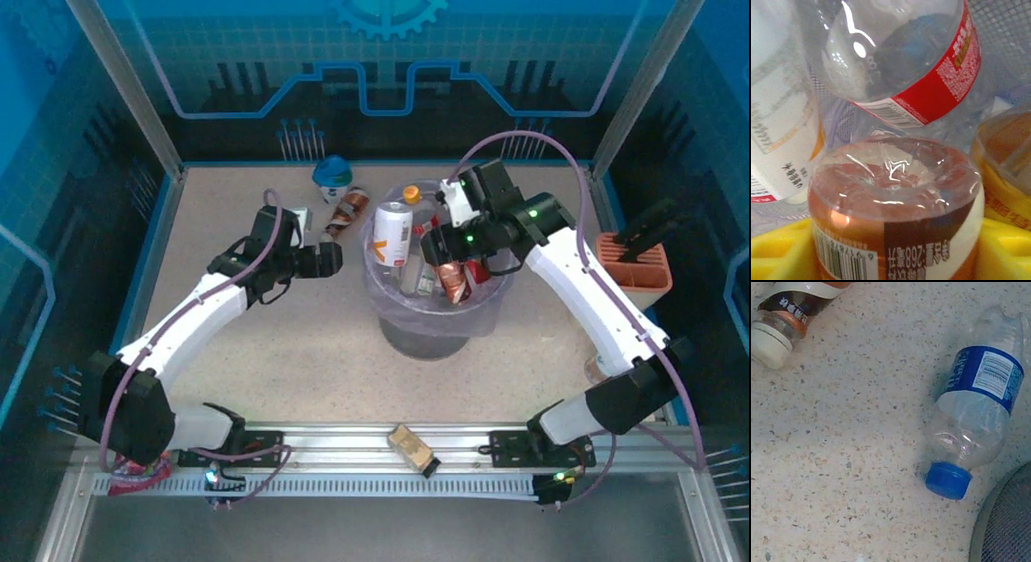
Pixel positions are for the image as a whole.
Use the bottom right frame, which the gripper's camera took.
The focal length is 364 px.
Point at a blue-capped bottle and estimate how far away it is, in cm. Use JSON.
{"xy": [980, 405], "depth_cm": 25.9}
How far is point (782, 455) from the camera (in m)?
0.258
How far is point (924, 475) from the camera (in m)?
0.289
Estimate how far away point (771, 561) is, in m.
0.239
